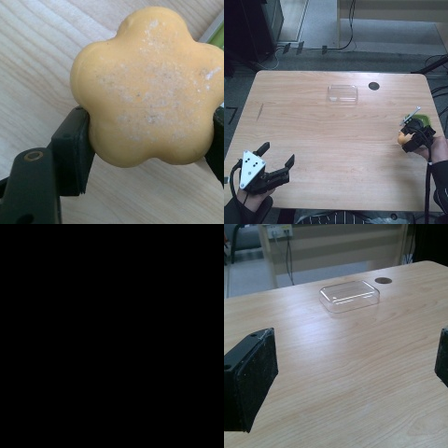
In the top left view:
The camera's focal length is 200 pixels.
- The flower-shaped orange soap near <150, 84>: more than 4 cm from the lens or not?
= Yes
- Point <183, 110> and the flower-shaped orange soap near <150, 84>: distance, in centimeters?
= 1.6
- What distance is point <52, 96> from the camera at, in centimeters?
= 15.5
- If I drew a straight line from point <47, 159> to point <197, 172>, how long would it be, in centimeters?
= 14.9
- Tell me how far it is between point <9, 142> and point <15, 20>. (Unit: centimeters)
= 8.6
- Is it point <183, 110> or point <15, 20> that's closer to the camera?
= point <183, 110>
